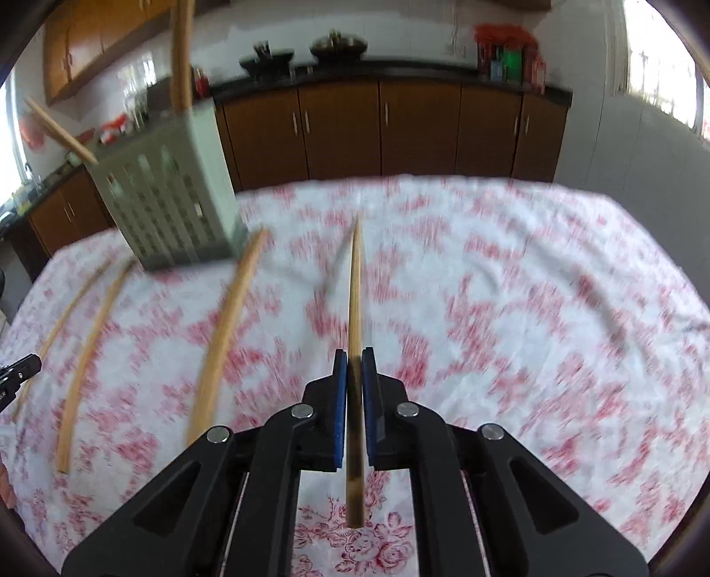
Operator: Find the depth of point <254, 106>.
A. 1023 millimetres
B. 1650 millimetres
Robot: A.
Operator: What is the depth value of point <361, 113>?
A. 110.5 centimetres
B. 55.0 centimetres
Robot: A.
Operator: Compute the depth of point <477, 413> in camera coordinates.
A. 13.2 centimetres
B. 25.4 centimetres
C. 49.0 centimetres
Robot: A.
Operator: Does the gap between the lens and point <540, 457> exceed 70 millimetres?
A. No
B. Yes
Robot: B.
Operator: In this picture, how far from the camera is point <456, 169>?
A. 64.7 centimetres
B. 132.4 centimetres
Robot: B.
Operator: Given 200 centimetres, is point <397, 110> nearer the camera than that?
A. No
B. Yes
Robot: B.
